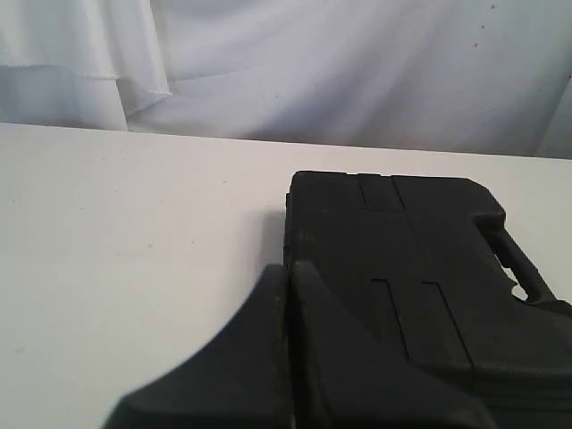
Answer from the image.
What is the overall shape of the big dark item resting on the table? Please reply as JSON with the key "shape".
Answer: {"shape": "roughly rectangular with rounded corners"}
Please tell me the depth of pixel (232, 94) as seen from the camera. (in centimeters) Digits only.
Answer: 84.4
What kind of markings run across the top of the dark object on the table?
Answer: It has straight grooves running across its surface.
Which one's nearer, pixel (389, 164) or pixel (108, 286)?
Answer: pixel (108, 286)
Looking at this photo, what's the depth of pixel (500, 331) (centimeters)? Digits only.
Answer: 29.4
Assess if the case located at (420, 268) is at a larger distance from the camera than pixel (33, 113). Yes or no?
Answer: no
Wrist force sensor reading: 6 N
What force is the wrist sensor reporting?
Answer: 6 N
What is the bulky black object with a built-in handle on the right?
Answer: It looks like a hard black plastic carrying case.
